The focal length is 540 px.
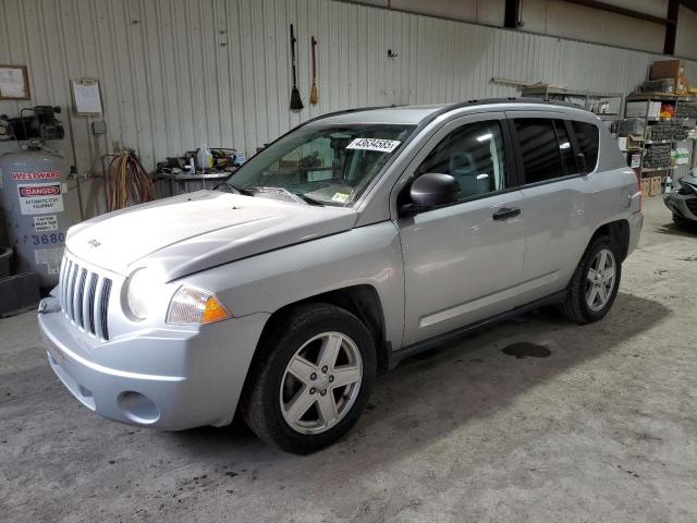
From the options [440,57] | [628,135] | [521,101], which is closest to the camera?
[521,101]

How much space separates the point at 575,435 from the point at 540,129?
1.89 metres

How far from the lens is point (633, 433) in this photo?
8.62 ft

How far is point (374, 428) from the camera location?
2.67 meters

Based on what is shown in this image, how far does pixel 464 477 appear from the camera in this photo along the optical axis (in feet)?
7.52

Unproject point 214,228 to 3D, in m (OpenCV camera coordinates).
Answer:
(-0.60, -0.15, 2.39)

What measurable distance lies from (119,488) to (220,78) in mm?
5066

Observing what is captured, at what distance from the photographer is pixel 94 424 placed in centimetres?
277

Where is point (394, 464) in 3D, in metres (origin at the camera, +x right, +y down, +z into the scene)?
(0.21, 0.90, 2.38)

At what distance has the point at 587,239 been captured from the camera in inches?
146

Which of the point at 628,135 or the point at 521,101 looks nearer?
the point at 521,101

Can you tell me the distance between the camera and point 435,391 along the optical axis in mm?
3051

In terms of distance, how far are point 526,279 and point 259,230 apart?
1.82 meters

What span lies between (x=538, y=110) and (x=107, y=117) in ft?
14.1

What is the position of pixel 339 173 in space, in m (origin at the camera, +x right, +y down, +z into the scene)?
(-0.05, -0.47, 2.88)

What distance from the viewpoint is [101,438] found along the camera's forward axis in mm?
2639

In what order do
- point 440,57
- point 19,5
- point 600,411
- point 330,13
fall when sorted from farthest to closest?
point 440,57, point 330,13, point 19,5, point 600,411

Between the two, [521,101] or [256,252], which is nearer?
[256,252]

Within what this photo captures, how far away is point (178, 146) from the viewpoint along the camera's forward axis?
6.06m

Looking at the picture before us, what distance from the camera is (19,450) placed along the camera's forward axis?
255 cm

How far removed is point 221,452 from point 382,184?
4.83 feet

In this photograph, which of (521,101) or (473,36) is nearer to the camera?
(521,101)

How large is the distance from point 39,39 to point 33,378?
136 inches
